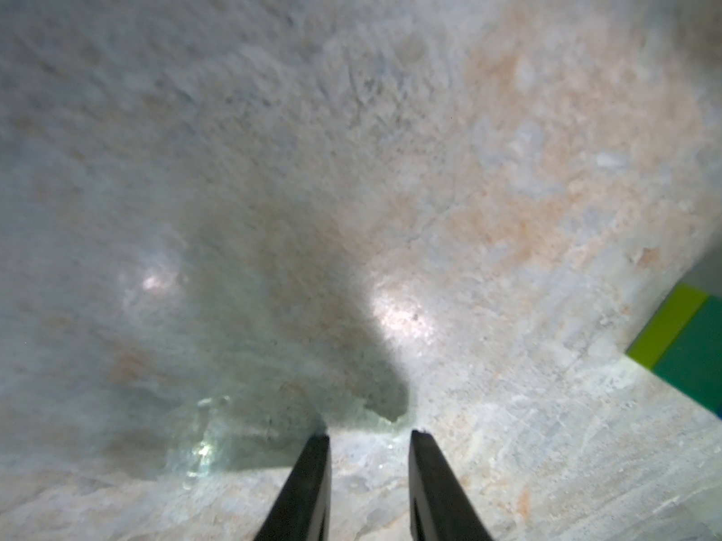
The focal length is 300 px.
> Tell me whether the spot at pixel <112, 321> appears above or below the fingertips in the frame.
above
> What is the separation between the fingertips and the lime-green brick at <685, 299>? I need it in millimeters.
around 123 mm
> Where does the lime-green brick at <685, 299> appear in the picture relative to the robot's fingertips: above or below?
above
